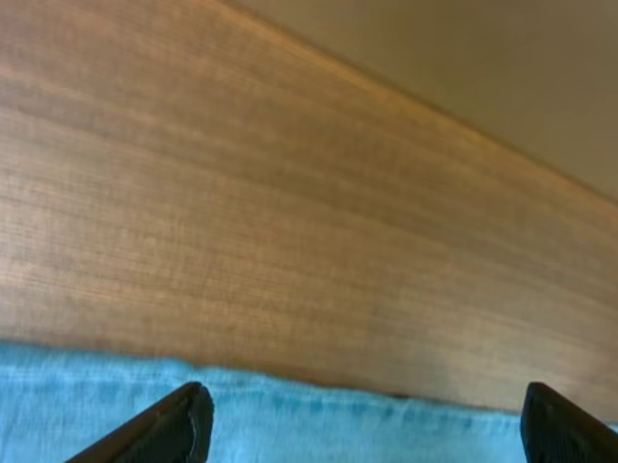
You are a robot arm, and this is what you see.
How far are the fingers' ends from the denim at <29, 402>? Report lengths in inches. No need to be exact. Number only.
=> 8
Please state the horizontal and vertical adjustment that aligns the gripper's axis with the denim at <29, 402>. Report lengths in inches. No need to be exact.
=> left: 6; down: 3
